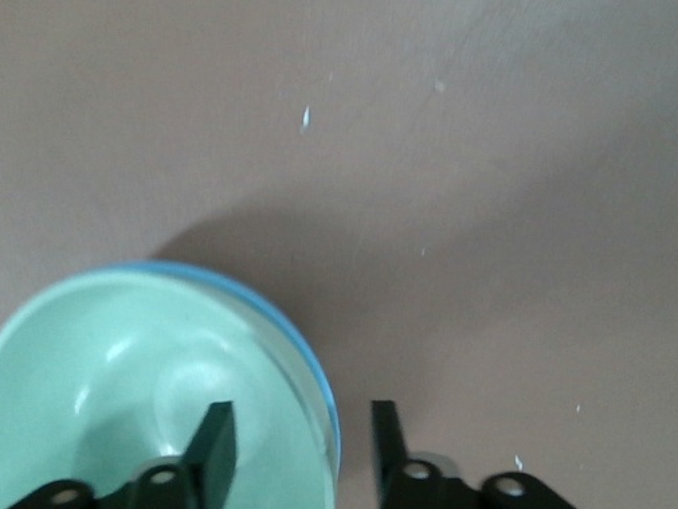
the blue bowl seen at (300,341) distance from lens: 7.4 in
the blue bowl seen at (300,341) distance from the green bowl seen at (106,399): 3.5 in
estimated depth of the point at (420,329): 9.4 in
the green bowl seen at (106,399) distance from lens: 8.3 in
